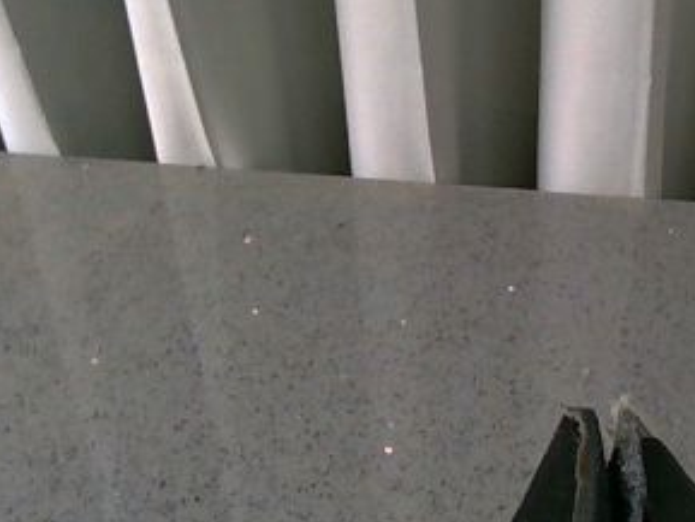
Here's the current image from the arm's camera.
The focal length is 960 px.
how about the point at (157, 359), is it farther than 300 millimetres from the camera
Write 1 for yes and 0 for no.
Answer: 1
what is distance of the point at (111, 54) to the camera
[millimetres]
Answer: Its depth is about 700 millimetres.
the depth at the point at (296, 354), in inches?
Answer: Roughly 19.8 inches.
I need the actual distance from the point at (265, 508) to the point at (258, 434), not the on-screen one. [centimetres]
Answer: Best guess: 4.7 centimetres.
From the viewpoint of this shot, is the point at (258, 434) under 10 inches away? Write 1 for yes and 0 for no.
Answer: 0
